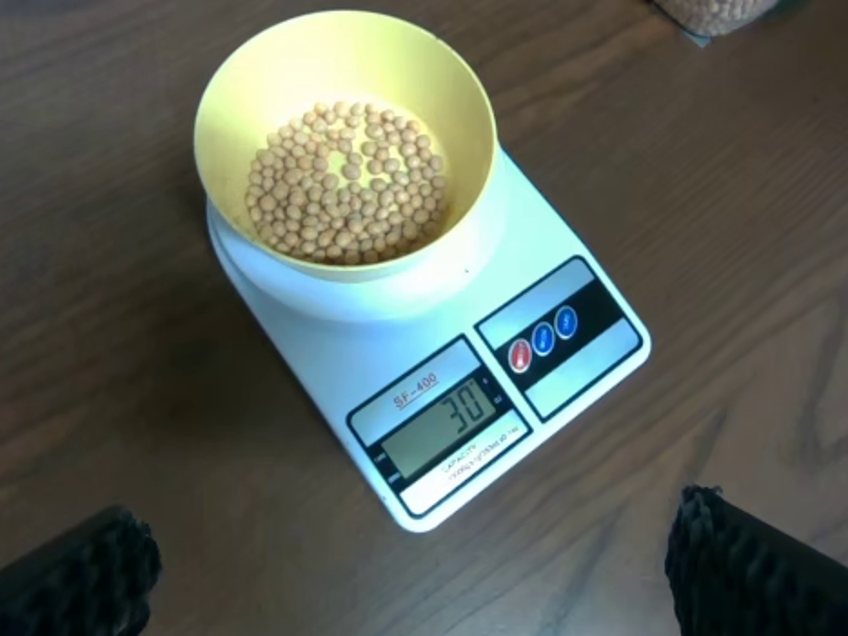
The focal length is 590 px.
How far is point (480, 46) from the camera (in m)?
0.36
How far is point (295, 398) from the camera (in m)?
0.28
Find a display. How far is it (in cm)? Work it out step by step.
Position in the image: (453, 417)
Edges: (392, 462), (484, 394)
Size in pixels = sqrt((484 - 392)**2 + (462 - 394)**2) = 114 px
Actual size ~ 5.2 cm
Distance = focal length * actual size / size in pixels = 590 * 5.2 / 114 = 26.9 cm
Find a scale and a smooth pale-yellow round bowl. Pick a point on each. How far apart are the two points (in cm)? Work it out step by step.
Scale: at (453, 357), depth ~ 27.2 cm
Smooth pale-yellow round bowl: at (327, 57), depth ~ 26.2 cm
Difference in the image plane ~ 14.5 cm
Depth difference = 27.2 - 26.2 = 1.0 cm
Distance = sqrt(difference in the image plane**2 + depth difference**2) = sqrt(14.5**2 + 1.0**2) = 14.5 cm
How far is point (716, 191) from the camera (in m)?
0.34
